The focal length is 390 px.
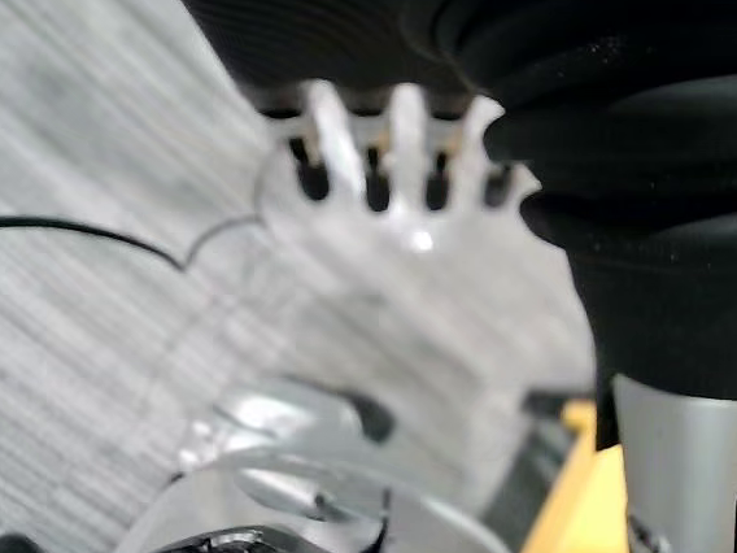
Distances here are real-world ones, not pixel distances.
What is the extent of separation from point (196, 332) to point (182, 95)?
332mm

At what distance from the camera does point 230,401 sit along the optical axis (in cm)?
52.7

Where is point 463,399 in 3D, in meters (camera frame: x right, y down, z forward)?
(0.155, 0.197, 0.621)

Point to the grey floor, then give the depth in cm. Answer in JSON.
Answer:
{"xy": [83, 177], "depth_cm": 52.0}

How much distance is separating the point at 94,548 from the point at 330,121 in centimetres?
64.0

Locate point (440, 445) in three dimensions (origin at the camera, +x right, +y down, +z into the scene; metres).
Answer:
(0.113, 0.261, 0.596)

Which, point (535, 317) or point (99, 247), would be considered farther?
point (535, 317)

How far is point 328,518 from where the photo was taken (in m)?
0.19

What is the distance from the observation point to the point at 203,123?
0.58 metres

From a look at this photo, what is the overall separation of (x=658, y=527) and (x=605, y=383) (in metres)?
0.04

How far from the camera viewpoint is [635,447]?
7.7 centimetres

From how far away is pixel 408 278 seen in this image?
633 mm

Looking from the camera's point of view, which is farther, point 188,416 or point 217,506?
point 188,416

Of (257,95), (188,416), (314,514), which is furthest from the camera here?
(188,416)

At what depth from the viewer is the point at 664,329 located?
62mm

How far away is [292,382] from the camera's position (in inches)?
21.80

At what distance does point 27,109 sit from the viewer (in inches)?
20.05

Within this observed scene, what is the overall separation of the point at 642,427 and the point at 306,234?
0.55 m
